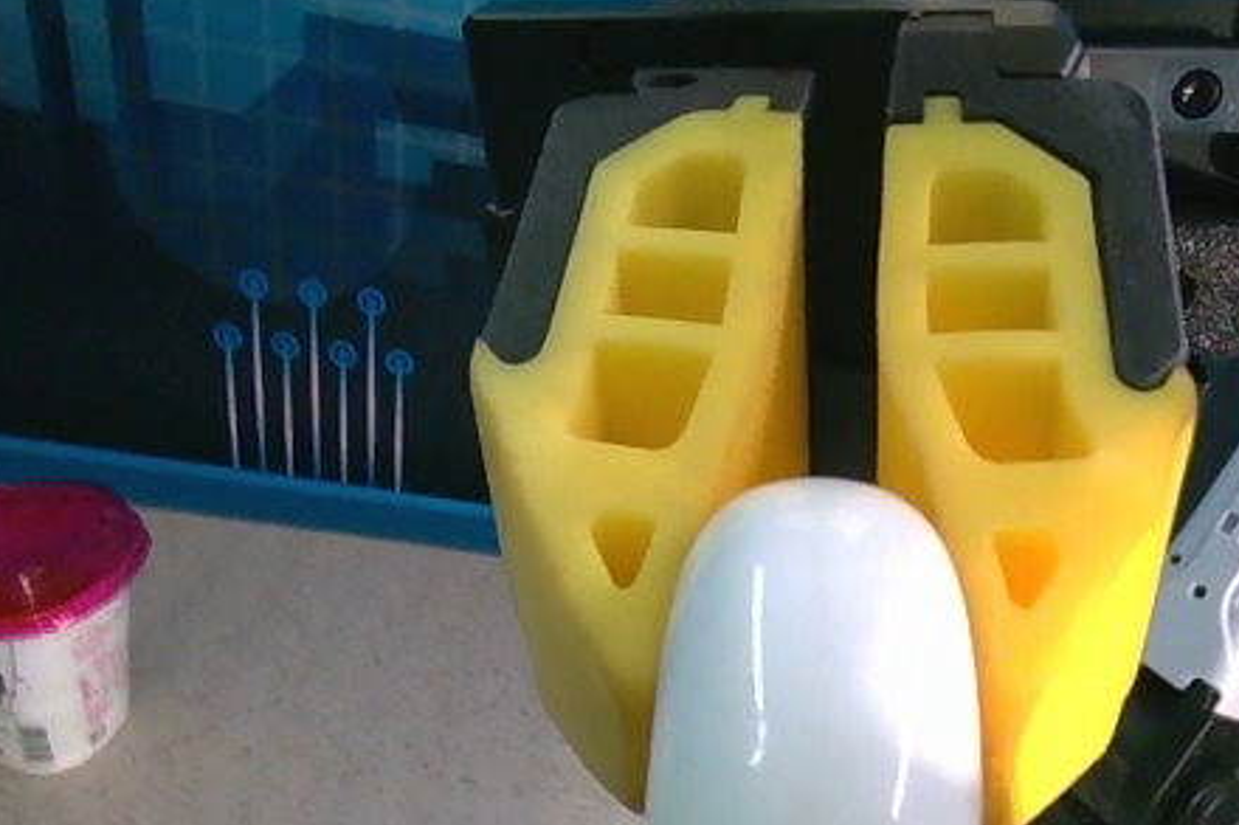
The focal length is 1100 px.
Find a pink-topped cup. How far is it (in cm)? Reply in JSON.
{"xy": [15, 575], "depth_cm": 43.8}
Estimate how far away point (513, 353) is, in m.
0.093
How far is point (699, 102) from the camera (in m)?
0.113
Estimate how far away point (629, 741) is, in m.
0.077
